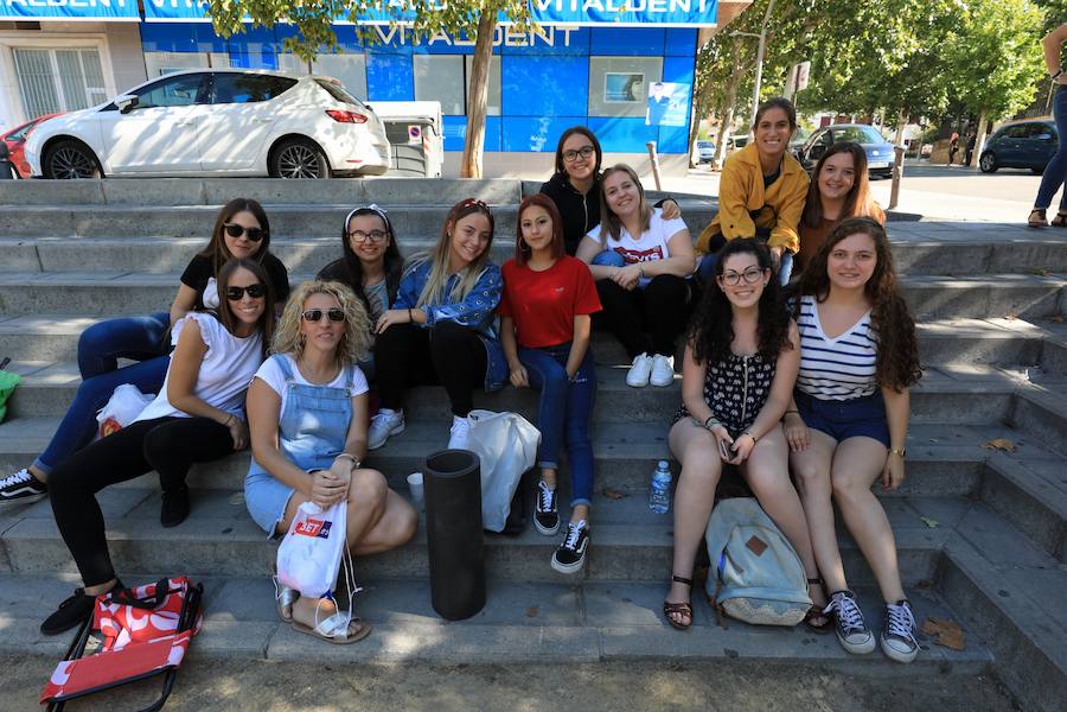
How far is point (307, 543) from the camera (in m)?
2.42
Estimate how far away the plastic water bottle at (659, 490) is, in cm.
302.0
